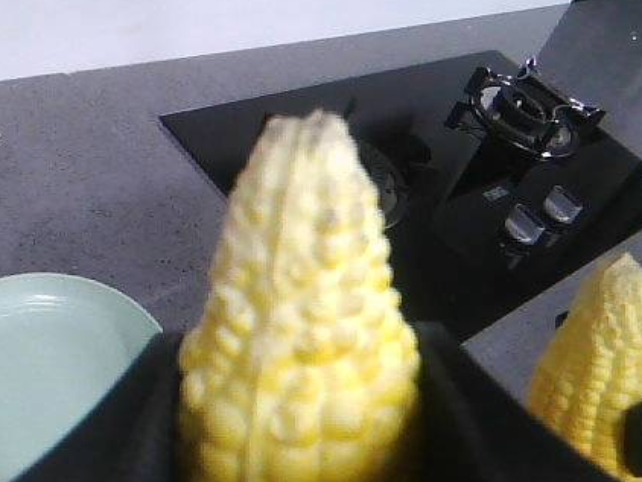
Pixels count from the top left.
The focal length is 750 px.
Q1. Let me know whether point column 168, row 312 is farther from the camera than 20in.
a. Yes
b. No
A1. a. Yes

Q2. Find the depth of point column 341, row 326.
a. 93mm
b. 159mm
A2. a. 93mm

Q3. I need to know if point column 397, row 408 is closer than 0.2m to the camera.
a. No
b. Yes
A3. b. Yes

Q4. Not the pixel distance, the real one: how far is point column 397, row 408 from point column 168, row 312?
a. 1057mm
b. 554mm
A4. b. 554mm

